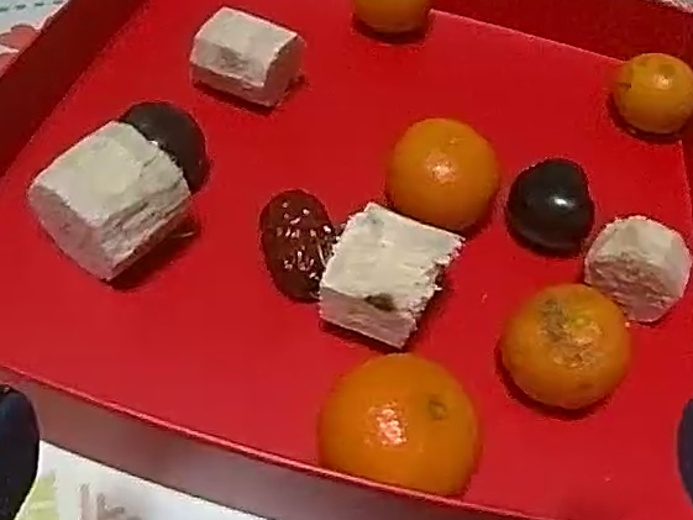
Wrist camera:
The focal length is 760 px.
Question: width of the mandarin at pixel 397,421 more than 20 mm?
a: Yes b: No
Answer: a

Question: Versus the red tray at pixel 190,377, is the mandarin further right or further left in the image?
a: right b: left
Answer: a

